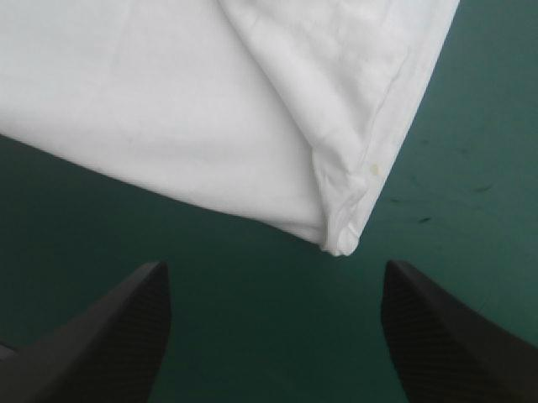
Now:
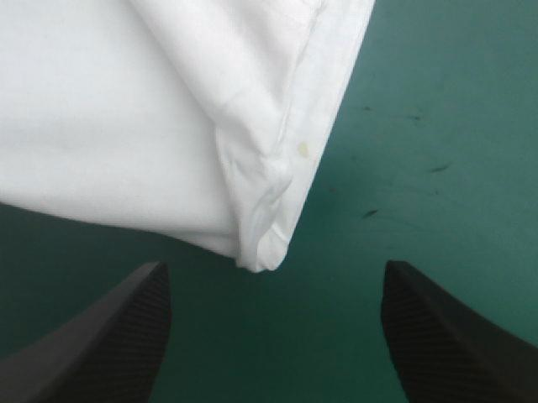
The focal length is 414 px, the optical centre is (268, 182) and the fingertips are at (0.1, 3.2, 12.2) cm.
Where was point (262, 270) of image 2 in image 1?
[340, 255]
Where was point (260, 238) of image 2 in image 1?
[340, 232]
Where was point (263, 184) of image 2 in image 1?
[347, 192]
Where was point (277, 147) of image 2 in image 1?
[359, 167]
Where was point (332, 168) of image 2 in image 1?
[396, 184]
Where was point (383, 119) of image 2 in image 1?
[438, 150]
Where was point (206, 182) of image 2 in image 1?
[305, 188]
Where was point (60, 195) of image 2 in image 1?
[202, 192]
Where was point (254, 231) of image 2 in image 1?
[338, 225]
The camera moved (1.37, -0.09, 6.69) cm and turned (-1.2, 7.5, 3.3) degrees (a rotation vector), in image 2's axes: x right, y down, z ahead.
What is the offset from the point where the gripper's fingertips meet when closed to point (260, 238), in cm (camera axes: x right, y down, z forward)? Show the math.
In image 1: (340, 232)
Lens distortion: small
With the camera's turn undone = (340, 232) rotated by (1.2, -7.5, -3.3) degrees = (287, 220)
Parallax in x = 287 - 260 = 27 px
Pixels from centre = 287 - 268 = 19 px
Depth = (focal length * move right - pixels from centre * move ahead) / parallax = (414 * 1.37 - 19 * 6.69) / 27 = (567.18 - 127.11) / 27 = 440.07 / 27 = 16.3 cm
Right of the camera = (x - centre x) * depth / focal length = (260 - 268) * 16.3 / 414 = -0.3 cm
Down from the camera = (y - centre y) * depth / focal length = (238 - 182) * 16.3 / 414 = 2.2 cm
From the fingertips = (right, down, depth) - fingertips = (-0.3, 2.2, 16.3) - (0.1, 3.2, 12.2) = (-0.4, -1.0, 4.1) cm
Between the fingers? no
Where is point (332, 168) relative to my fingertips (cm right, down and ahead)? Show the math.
In image 1: (396, 184)
Lens distortion: small
With the camera's turn undone = (396, 184) rotated by (1.2, -7.5, -3.3) degrees = (338, 170)
Parallax in x = 338 - 332 = 6 px, too small to triangulate
Estimated depth ≈ 16.6 cm
Right of the camera = (x - centre x) * depth / focal length = (332 - 268) * 16.6 / 414 = 2.6 cm
Down from the camera = (y - centre y) * depth / focal length = (168 - 182) * 16.6 / 414 = -0.6 cm
From the fingertips = (right, down, depth) - fingertips = (2.6, -0.6, 16.6) - (0.1, 3.2, 12.2) = (2.5, -3.8, 4.4) cm
Between the fingers? no
